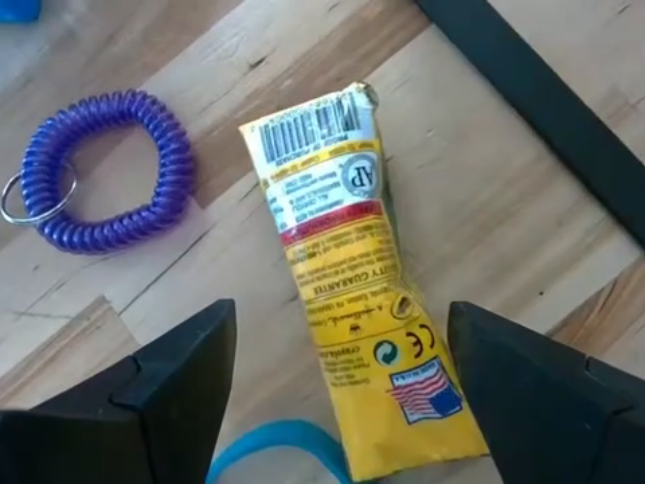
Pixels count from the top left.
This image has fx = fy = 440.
Query: If you measured straight from pixel column 12, row 327 to the yellow crayon box near column 347, row 274 with a ruler, what would you get? No need to be exact.
Result: Roughly 4 in.
Query: So how far away from us is pixel column 461, row 147 in this picture? No need to be exact.
Result: Roughly 5 in.
Query: Which is farther from the spot the photo was taken from, pixel column 15, row 241 or the yellow crayon box near column 347, row 274?
Result: Pixel column 15, row 241.
Query: More than 8 in between the camera and pixel column 425, row 65? Return a boolean.
Result: False
